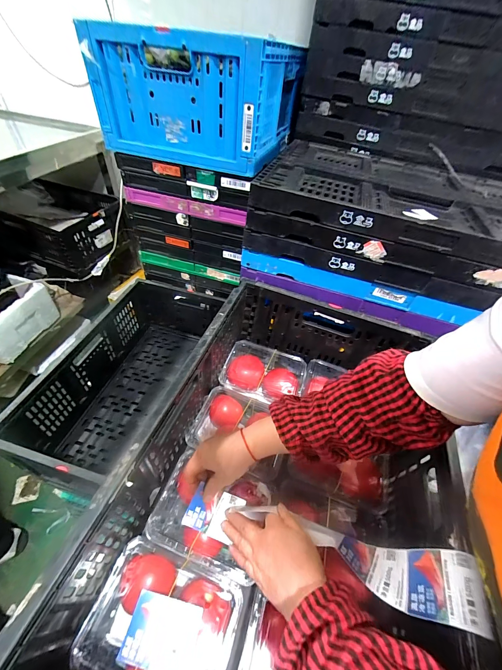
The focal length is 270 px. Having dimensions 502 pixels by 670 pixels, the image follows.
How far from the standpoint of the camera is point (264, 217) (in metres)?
0.484

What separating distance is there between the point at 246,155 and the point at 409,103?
1.231 ft

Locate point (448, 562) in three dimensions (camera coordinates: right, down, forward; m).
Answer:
(0.208, 0.239, 0.285)

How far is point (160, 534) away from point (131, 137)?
810 mm

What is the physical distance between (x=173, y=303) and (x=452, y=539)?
881mm

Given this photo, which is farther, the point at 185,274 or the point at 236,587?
the point at 185,274

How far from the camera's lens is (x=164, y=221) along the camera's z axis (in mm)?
775

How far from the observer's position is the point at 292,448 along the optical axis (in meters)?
0.342

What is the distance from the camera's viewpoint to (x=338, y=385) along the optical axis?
0.342 meters

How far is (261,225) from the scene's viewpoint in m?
0.495

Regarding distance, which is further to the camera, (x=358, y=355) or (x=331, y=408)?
(x=358, y=355)

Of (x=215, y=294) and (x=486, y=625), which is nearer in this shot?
(x=486, y=625)

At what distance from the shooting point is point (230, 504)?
0.411m

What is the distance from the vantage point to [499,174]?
630 millimetres

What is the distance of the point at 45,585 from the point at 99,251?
1.255 meters

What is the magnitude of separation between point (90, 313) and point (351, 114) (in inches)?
55.46

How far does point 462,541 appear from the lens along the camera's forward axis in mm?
295

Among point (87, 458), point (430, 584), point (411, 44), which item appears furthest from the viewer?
point (87, 458)

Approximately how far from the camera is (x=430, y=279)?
47.1 centimetres

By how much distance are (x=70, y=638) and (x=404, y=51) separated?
1073 mm

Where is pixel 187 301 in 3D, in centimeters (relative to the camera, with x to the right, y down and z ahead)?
(-22.0, -11.6, 93.0)

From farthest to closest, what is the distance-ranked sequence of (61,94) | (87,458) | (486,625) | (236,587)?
(61,94), (87,458), (236,587), (486,625)

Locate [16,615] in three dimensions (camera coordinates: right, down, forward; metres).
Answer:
(-0.192, 0.230, 0.218)
